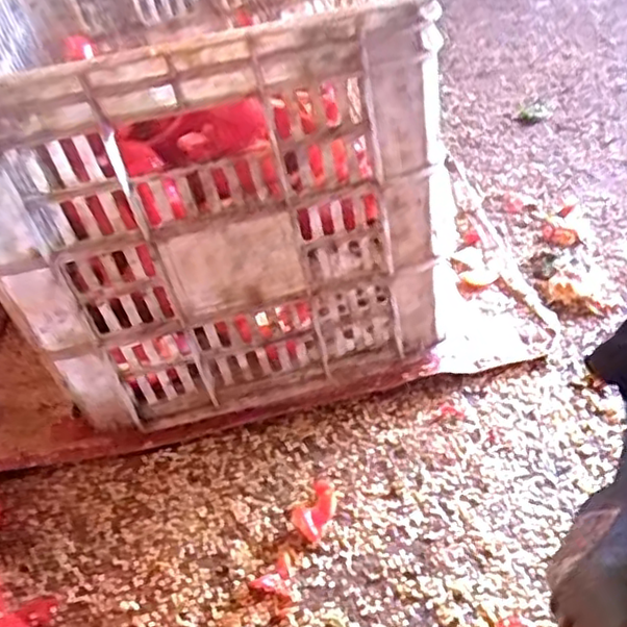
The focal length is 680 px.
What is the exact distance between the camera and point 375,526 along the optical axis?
50.2cm

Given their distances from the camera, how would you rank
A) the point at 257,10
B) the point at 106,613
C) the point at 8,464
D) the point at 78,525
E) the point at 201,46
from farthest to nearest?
the point at 257,10
the point at 8,464
the point at 78,525
the point at 106,613
the point at 201,46

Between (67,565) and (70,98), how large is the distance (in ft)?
1.082

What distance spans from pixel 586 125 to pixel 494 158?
156mm

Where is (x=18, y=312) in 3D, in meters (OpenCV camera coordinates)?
(-0.208, 0.003, 0.518)

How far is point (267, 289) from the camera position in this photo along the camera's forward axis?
0.540 m

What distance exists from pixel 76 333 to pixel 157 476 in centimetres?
13.6

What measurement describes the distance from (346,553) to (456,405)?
0.168 metres

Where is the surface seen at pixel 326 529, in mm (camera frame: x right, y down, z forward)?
(10, 165, 504)

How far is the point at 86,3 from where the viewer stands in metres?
0.852

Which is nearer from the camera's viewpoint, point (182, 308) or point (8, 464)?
point (182, 308)

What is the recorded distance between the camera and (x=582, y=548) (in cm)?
28.2

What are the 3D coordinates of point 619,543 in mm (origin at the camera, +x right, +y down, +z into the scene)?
(131, 98, 270)

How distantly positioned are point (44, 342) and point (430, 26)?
1.146ft

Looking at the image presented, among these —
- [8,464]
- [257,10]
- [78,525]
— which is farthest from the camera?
[257,10]

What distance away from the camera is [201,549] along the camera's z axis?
512 mm

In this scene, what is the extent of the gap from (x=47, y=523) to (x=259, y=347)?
0.727 ft

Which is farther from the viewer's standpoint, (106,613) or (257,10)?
(257,10)

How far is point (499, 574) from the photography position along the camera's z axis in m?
0.451

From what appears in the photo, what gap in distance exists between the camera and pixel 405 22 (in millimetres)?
443

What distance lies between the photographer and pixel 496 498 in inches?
19.81

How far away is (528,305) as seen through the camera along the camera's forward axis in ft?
2.156
